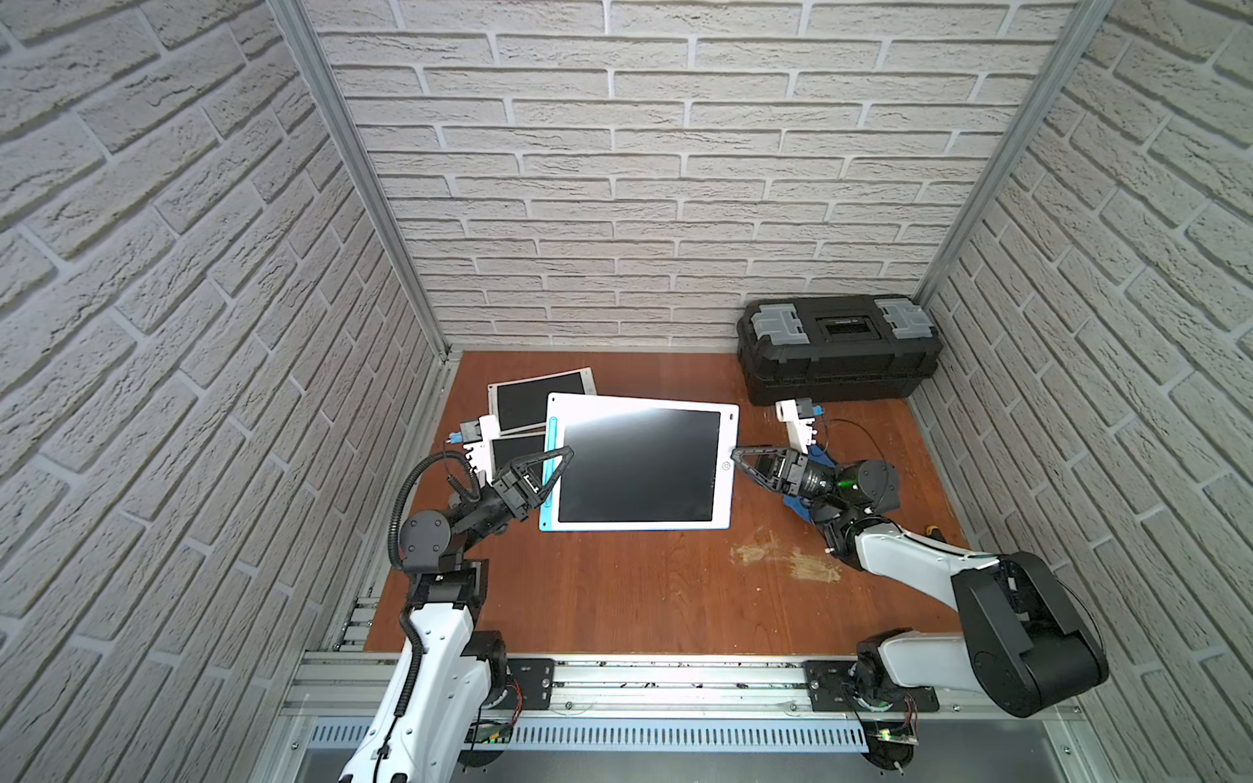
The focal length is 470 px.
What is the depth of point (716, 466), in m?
0.710
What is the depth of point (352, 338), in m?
0.891
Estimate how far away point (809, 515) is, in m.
0.901
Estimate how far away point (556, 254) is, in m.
1.057
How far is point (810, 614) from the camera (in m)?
0.835
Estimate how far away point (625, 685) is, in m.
0.770
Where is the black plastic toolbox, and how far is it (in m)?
(851, 348), 1.030 m
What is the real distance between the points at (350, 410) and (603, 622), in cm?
60.7
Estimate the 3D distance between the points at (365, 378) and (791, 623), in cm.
92.1
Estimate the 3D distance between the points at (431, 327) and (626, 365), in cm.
49.6
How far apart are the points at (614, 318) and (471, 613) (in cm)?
78.7
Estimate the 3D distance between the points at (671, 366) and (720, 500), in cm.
54.3
